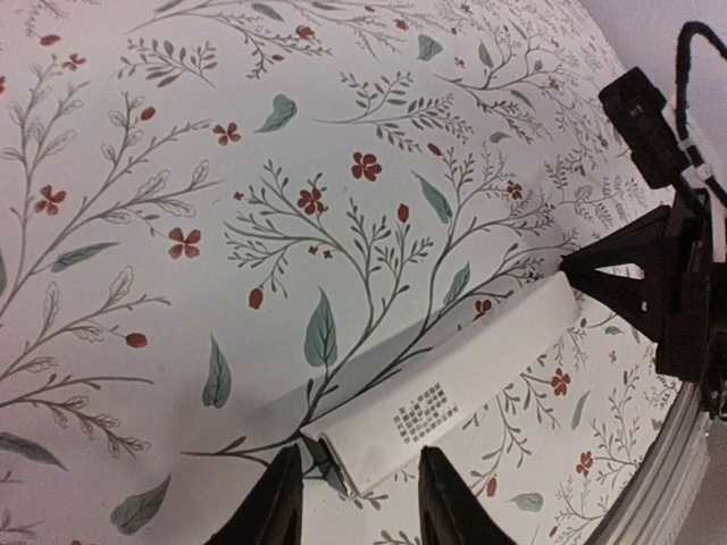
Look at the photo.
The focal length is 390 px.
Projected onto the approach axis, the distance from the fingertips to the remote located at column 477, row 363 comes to 2 in.
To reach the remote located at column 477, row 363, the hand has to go right.
